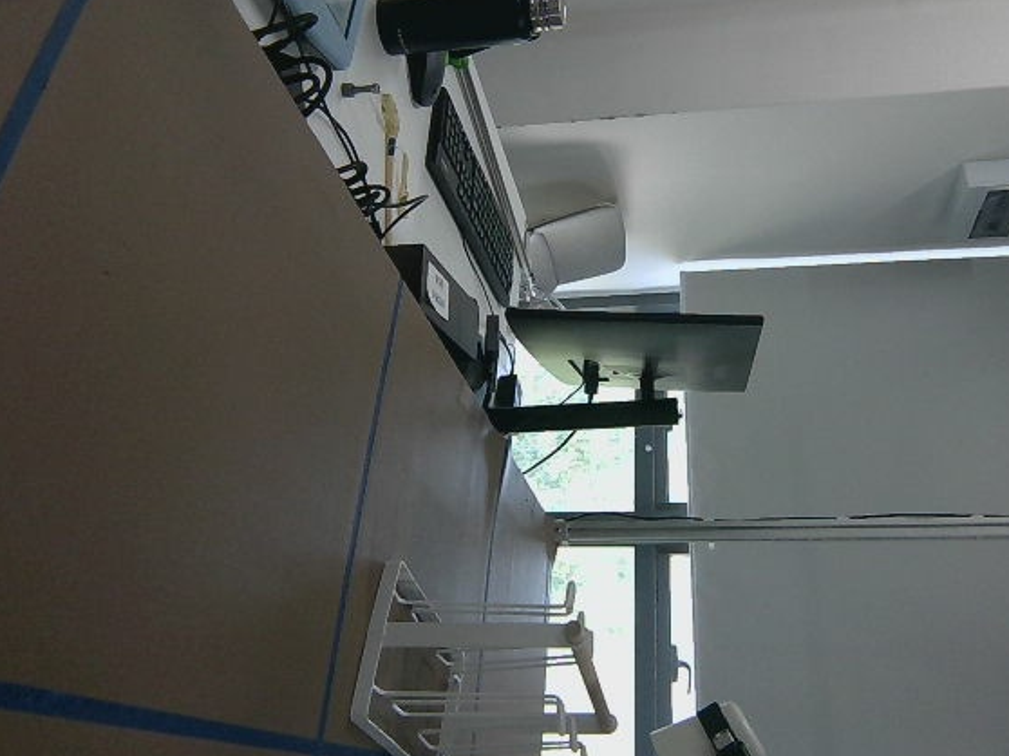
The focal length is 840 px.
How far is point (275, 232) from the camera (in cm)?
56.2
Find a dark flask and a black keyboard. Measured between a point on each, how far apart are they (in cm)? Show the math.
Dark flask: pixel (472, 17), depth ≈ 101.0 cm
Black keyboard: pixel (452, 165), depth ≈ 124.9 cm
Offset in the image plane ≈ 14.0 cm
Depth offset = 124.9 - 101.0 = 23.9 cm
Distance = √(offset in the image plane² + depth offset²) = √(14.0² + 23.9²) = 27.7 cm
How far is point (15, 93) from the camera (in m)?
0.350
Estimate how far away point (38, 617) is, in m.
0.352
